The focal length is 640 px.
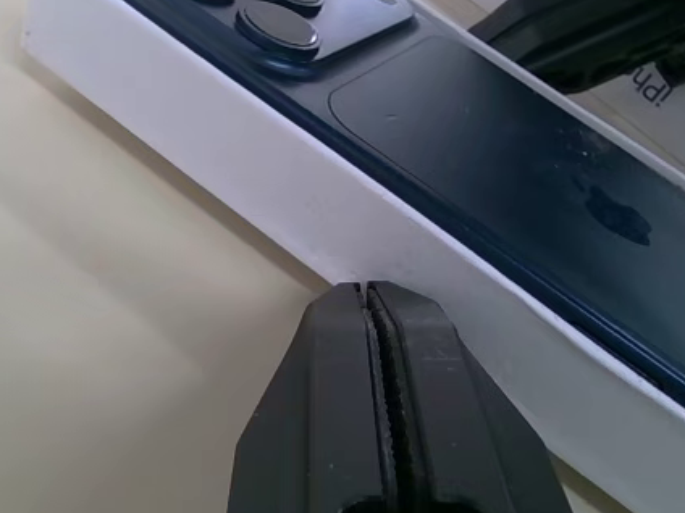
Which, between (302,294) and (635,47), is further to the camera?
(635,47)

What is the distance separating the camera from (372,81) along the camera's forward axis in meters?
0.115

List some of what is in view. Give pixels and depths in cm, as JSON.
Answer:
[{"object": "shallow white rectangular box", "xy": [275, 165], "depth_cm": 9.9}]

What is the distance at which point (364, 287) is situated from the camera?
0.101m

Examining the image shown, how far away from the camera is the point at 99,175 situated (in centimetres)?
11.3

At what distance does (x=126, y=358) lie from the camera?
9.1 centimetres

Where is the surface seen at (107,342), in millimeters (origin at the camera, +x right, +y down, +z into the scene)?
(-34, 13, 92)

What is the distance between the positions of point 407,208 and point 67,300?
2.08 inches

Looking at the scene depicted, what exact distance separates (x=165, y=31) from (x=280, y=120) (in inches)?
1.00

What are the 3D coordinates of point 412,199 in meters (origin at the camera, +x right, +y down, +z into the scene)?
(0.011, -0.009, 0.097)

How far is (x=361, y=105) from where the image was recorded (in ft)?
0.349

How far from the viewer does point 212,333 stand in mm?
102

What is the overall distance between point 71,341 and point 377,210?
0.048m

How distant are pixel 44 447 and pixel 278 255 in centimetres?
5.4

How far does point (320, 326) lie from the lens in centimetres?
7.9

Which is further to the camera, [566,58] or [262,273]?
[566,58]

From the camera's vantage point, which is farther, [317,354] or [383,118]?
[383,118]

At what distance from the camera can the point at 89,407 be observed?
0.084 m
